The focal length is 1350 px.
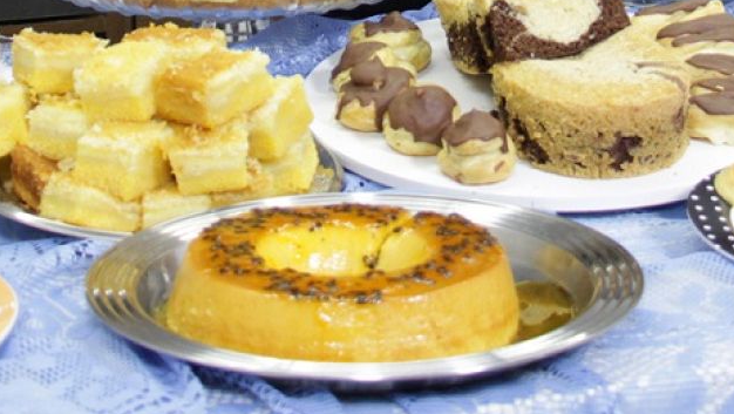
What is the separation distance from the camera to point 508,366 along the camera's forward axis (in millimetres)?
921

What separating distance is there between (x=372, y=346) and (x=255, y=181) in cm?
35

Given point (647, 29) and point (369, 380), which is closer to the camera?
point (369, 380)

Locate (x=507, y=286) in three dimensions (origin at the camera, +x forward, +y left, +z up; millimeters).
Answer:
(1006, -104, -59)

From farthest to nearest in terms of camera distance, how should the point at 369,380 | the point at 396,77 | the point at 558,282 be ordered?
1. the point at 396,77
2. the point at 558,282
3. the point at 369,380

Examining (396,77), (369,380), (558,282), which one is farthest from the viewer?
(396,77)

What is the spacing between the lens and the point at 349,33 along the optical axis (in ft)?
5.99

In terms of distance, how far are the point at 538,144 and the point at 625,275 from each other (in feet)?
1.28

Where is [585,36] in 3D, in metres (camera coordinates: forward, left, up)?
(1.61, -0.26, 0.20)

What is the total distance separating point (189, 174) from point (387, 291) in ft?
1.08

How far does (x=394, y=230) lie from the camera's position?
105 cm

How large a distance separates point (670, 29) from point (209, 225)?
2.43ft

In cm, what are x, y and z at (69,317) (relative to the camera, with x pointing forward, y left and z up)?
(108, 24, -9)

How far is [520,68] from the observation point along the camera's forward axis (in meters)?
1.50

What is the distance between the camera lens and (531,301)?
1.08m

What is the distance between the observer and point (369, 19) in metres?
1.93

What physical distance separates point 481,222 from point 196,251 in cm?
27

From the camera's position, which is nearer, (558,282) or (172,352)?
(172,352)

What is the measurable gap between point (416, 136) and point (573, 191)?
0.18 m

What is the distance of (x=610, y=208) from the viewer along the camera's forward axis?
134 cm

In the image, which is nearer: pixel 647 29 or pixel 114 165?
pixel 114 165

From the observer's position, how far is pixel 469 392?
973mm

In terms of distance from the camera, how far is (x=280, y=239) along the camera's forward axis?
105 centimetres
